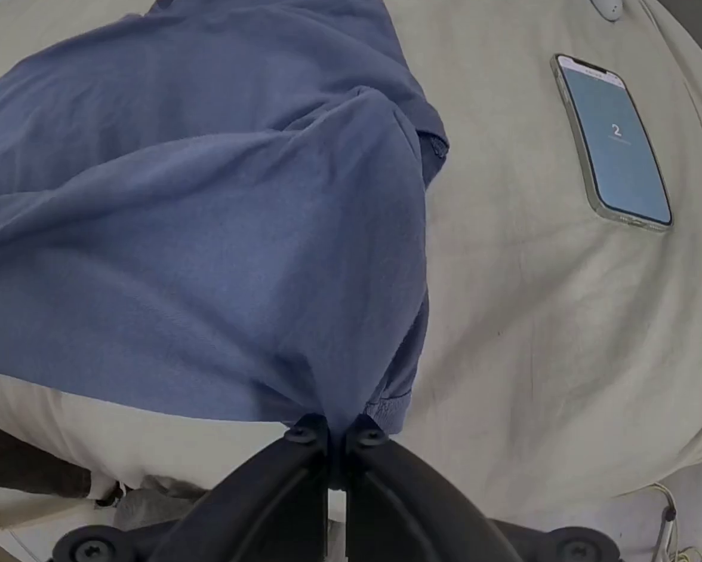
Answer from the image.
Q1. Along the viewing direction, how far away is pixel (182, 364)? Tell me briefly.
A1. Somewhere near 145 mm.

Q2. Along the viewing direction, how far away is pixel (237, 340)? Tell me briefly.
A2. Somewhere near 147 mm.

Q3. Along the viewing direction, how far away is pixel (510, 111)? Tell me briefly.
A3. Somewhere near 179 mm.

